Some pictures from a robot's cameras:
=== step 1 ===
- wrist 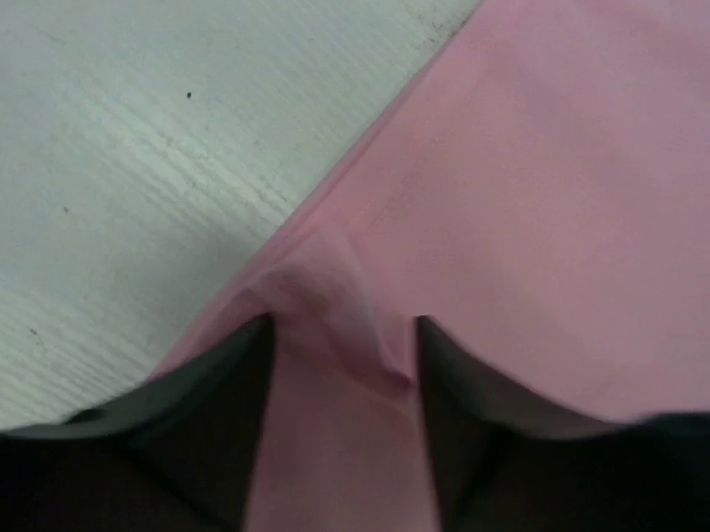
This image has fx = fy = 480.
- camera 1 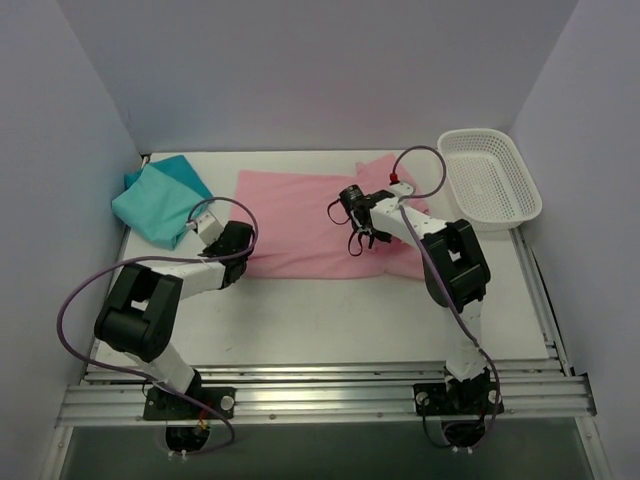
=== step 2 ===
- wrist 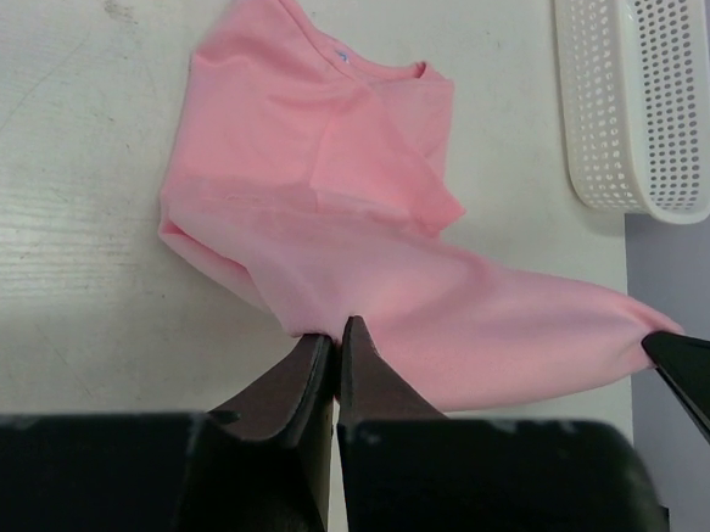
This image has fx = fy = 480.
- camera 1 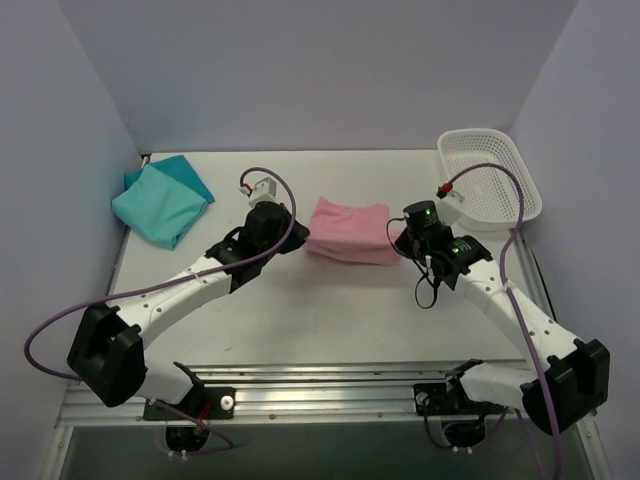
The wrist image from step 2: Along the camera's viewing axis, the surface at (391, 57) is 405 millimetres out.
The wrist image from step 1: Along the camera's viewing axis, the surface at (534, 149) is 179 millimetres out.
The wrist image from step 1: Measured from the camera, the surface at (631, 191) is 191 millimetres away.
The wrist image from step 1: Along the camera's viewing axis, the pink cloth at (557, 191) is 182 millimetres out.
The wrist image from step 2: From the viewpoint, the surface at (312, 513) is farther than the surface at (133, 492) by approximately 41 millimetres.
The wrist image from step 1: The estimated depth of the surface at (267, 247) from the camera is 156 millimetres.
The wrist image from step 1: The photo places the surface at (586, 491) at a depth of 50 millimetres.
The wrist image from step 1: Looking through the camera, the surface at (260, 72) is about 155 millimetres away.
